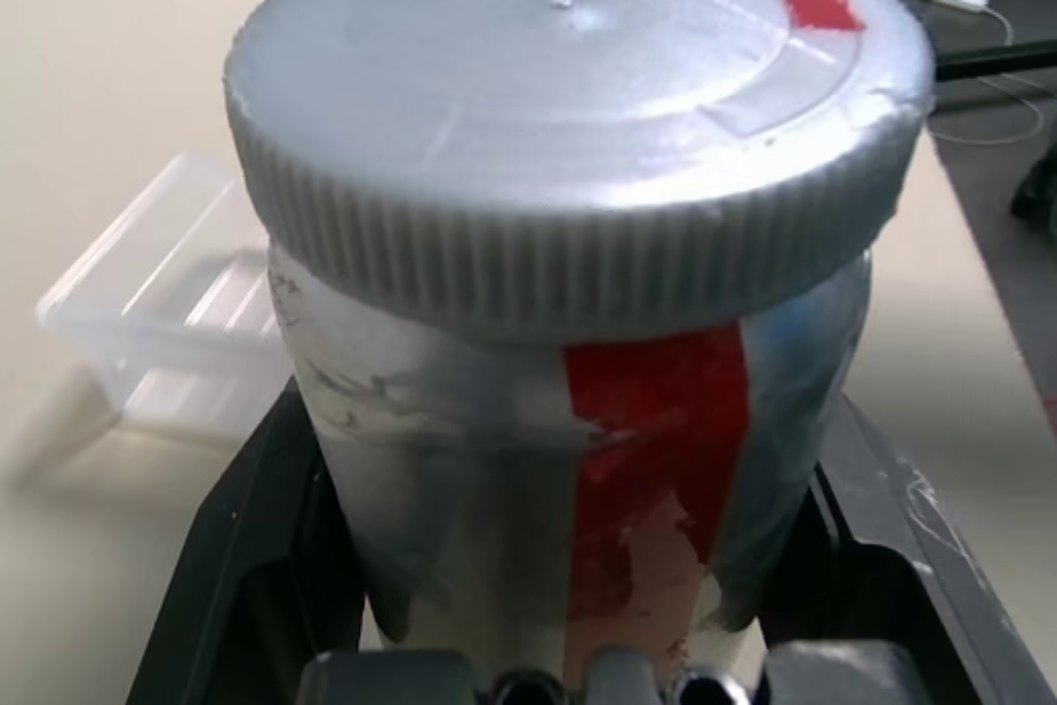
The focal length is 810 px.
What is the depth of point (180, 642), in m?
0.07
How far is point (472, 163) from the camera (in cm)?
5.2
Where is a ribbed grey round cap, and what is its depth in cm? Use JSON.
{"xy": [518, 128], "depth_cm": 5.4}
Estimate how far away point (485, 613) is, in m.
0.08
